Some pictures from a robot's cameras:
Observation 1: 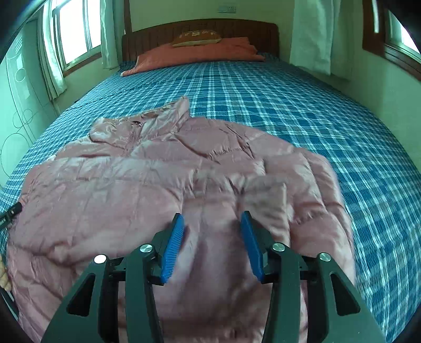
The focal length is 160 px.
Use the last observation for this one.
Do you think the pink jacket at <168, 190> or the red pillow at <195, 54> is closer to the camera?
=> pink jacket
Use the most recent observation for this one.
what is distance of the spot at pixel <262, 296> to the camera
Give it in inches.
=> 3.1
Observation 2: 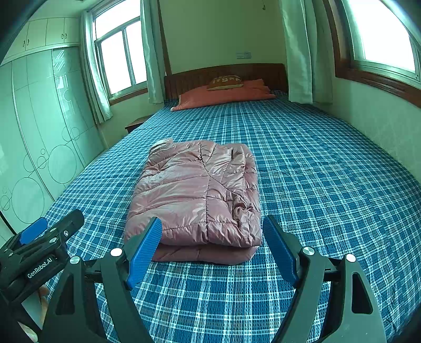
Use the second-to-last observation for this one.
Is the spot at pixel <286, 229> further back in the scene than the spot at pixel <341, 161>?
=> No.
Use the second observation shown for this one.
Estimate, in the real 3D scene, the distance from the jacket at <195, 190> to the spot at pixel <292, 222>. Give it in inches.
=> 7.8
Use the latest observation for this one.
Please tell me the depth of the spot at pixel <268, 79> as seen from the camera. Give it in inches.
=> 66.2
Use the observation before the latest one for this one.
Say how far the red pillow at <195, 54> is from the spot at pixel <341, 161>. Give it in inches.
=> 42.6
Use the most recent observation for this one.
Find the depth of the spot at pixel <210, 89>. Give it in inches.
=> 59.4
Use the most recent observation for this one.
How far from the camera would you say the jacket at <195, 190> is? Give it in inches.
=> 11.9
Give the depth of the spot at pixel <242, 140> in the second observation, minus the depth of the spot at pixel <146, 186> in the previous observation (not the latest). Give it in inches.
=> 18.2
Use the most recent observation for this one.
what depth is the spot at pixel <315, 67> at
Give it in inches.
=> 30.9
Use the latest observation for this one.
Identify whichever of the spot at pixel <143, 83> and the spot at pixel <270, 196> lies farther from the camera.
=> spot at pixel <143, 83>
